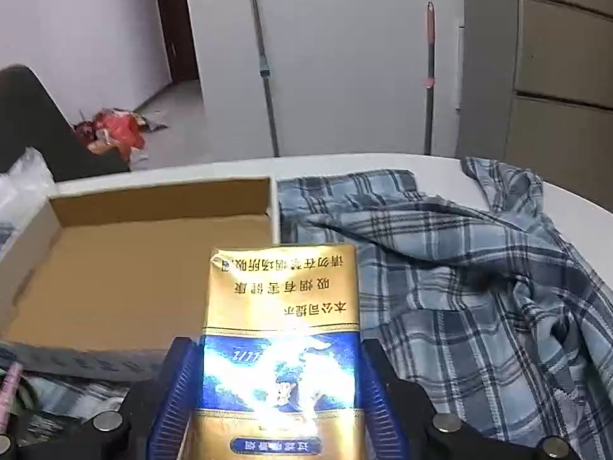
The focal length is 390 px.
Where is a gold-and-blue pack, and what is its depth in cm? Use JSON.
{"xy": [278, 420], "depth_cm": 10.3}
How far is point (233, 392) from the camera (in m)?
0.109
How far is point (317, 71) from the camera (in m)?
1.243
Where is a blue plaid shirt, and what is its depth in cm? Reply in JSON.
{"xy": [482, 308], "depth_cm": 24.7}
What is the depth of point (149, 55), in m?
3.367
